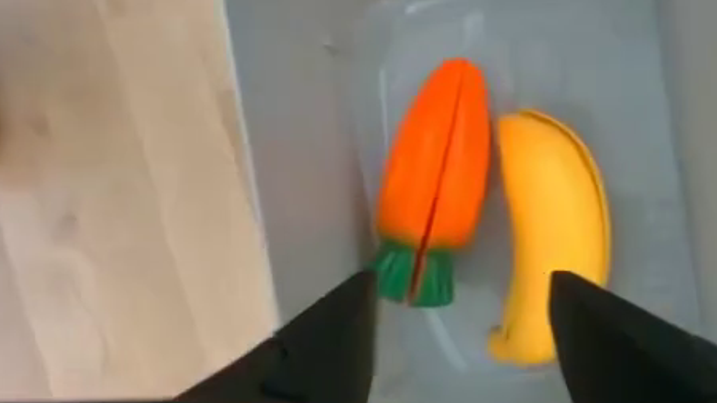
Prompt: Need to know the nearer one: the point at <51, 97> or the yellow banana at <555, 228>.
Response: The yellow banana at <555, 228>.

Prompt: Depth estimate for the point at <90, 2>, please.
Response: 258 mm.

Prompt: By what amount is the point at <211, 177> deeper than the translucent grey tupperware tub at <266, 125>?
Response: 77 mm.

Prompt: I want to know how far the translucent grey tupperware tub at <266, 125> is from the yellow banana at <555, 228>.
Response: 100 mm.

Prompt: Let me know the depth of the point at <327, 107>.
Response: 204 mm.

Prompt: Which sits further from the lens, the point at <512, 371> or the point at <467, 97>?
Response: The point at <512, 371>.

Prompt: distance camera the point at <246, 39>
Response: 162 mm.

